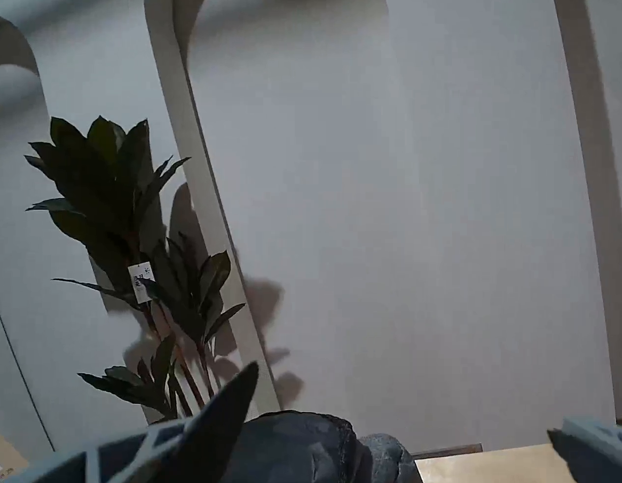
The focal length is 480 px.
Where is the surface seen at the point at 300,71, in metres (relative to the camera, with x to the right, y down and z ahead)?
(-0.045, -0.611, 1.756)

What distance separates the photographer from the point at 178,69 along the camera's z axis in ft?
5.961

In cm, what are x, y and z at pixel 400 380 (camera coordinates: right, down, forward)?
(33.8, 55.0, 184.0)

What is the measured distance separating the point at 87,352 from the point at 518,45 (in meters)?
2.108

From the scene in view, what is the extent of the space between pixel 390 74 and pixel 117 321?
1.360 meters

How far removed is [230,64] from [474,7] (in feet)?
2.933

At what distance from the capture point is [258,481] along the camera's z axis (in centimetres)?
32.4

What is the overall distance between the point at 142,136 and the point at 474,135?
40.07 inches

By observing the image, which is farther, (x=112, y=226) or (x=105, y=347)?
(x=105, y=347)

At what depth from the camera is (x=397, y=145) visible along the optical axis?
66.81 inches

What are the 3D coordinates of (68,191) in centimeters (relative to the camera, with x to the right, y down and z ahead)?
(-72.7, -15.2, 148.7)

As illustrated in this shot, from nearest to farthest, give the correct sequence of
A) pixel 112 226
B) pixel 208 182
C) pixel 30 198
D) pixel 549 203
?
pixel 549 203, pixel 112 226, pixel 208 182, pixel 30 198

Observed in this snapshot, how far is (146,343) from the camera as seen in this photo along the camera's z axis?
1.868 m

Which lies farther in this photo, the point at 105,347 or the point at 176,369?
the point at 105,347

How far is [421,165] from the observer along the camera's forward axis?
4.939 ft

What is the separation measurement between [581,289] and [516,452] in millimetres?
1094

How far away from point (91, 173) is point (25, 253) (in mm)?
966

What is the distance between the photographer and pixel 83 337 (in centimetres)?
216.6

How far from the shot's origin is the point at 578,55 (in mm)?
1486

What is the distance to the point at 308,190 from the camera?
1.818 metres

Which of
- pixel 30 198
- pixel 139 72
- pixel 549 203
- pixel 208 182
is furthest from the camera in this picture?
pixel 30 198

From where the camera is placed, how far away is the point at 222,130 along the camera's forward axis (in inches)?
73.63

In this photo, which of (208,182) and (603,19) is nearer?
(603,19)
